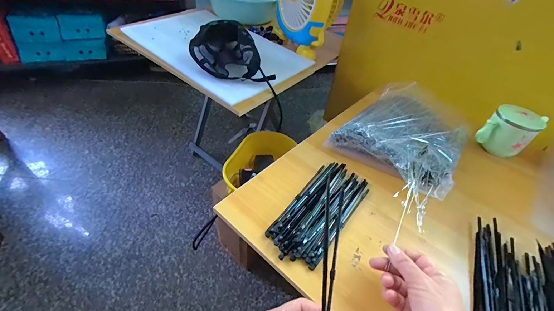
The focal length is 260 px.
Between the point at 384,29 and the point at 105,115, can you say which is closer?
the point at 384,29

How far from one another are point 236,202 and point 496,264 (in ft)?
1.236

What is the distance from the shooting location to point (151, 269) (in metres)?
0.833

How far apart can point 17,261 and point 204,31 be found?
2.908ft

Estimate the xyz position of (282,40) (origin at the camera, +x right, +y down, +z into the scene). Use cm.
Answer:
(1.8, -37.5, 86.0)

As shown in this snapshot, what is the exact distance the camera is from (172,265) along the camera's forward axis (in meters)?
0.850

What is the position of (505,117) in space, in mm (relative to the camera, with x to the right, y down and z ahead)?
(440, -74, 509)

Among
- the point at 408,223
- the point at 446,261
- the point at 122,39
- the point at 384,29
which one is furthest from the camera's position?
the point at 122,39

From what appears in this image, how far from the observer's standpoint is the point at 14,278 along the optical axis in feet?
2.534

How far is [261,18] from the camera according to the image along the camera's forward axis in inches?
42.75

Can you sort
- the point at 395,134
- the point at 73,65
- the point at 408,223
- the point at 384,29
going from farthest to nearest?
the point at 73,65, the point at 384,29, the point at 395,134, the point at 408,223

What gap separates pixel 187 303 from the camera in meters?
0.771

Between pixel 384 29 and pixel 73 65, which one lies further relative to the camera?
pixel 73 65

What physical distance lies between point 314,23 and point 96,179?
3.260 ft

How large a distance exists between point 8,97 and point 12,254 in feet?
2.941

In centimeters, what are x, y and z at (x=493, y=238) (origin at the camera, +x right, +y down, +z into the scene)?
(32.2, 12.3, 39.3)

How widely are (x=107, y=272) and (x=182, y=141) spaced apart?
2.045ft

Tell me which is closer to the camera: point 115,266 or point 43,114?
point 115,266

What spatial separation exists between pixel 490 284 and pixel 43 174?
1.375 m

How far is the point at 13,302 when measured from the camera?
730mm

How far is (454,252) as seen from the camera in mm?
378

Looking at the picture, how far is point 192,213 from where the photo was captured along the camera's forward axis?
3.232 feet

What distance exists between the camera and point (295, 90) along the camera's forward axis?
5.348ft
